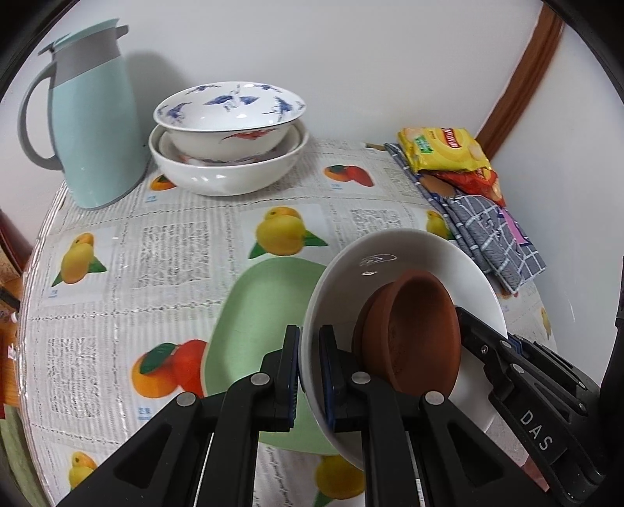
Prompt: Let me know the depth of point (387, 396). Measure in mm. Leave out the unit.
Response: 67

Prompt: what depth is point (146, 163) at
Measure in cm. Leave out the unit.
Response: 25.9

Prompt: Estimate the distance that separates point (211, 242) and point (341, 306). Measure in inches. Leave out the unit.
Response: 6.6

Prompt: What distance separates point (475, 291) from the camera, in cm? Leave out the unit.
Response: 11.9

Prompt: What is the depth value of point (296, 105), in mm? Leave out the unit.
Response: 245

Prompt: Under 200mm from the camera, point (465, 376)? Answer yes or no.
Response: yes

